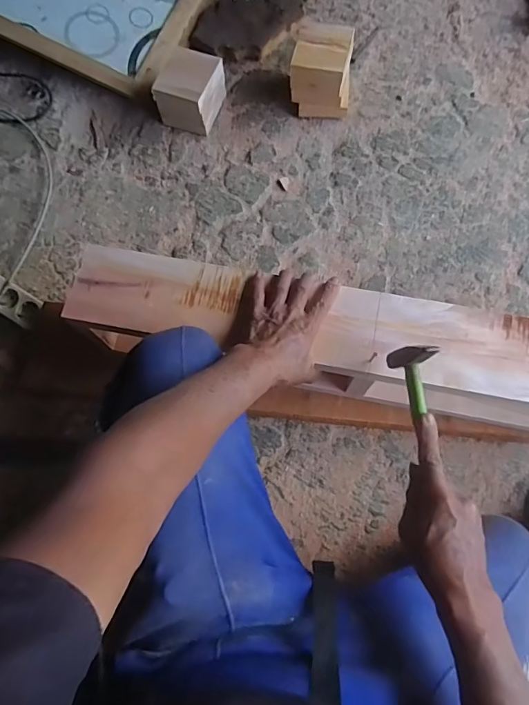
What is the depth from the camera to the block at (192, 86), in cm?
89.8
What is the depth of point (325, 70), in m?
0.834
